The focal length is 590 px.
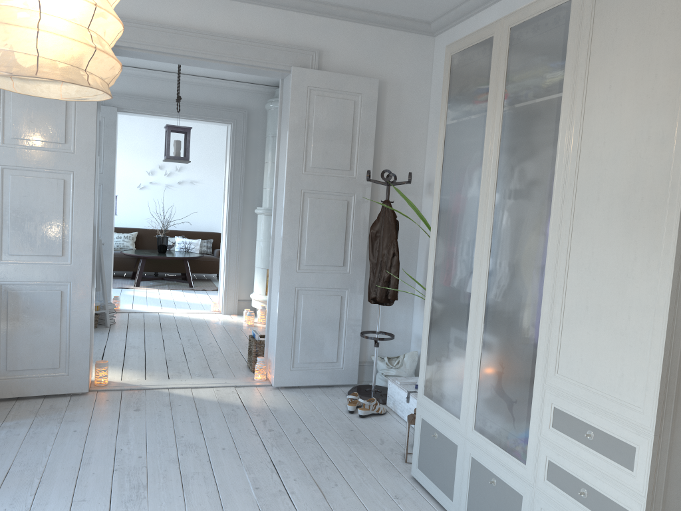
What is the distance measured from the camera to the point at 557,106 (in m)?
4.67

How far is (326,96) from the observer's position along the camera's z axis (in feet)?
14.1

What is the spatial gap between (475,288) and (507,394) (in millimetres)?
2058

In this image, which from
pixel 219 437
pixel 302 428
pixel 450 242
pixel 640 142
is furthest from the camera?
pixel 450 242

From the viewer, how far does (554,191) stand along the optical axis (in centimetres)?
208

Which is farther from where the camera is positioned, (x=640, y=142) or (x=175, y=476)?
(x=175, y=476)

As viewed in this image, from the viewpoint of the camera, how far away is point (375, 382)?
436cm

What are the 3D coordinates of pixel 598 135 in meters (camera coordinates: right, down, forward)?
(0.83, -0.42, 1.89)

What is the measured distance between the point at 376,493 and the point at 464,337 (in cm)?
225

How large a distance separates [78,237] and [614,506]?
340 centimetres

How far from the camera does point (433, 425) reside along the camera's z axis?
2.86 meters

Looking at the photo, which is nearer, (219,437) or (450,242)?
(219,437)

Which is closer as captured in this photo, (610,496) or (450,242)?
(610,496)

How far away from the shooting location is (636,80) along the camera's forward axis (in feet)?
5.74

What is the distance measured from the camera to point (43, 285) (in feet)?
12.4

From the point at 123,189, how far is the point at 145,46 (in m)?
7.10

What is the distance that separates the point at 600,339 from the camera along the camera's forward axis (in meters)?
1.85

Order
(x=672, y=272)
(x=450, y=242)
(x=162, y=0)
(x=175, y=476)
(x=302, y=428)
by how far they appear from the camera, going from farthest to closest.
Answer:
1. (x=450, y=242)
2. (x=162, y=0)
3. (x=302, y=428)
4. (x=175, y=476)
5. (x=672, y=272)

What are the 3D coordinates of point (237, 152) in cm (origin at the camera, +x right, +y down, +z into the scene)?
(-125, -137, 713)

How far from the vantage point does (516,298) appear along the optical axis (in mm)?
4344

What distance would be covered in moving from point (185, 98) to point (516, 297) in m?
4.60

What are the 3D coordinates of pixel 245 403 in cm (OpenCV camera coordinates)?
(-65, 94, 403)

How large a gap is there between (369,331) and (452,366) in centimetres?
103
